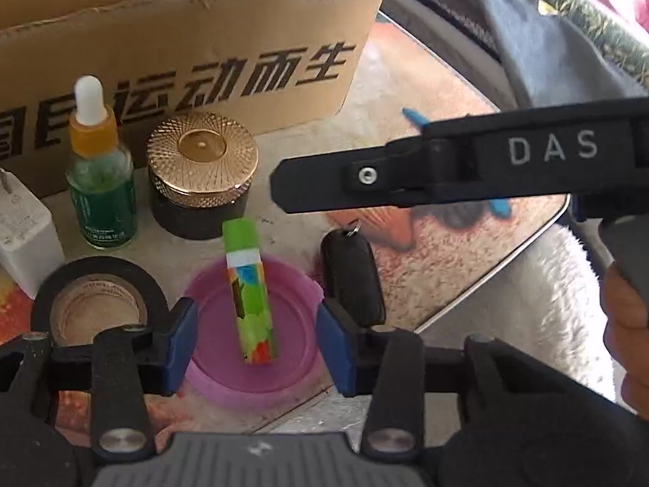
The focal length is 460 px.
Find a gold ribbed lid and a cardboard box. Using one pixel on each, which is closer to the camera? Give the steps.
Gold ribbed lid: at (201, 158), depth ≈ 22.4 cm
Cardboard box: at (205, 1), depth ≈ 19.8 cm
Comparison: 19.8 < 22.4
Answer: cardboard box
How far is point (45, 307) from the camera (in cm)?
19.2
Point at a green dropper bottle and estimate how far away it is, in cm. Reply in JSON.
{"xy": [100, 169], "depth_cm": 19.2}
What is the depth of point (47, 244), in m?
0.190
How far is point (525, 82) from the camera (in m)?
0.385
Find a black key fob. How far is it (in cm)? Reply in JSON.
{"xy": [351, 279], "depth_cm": 22.9}
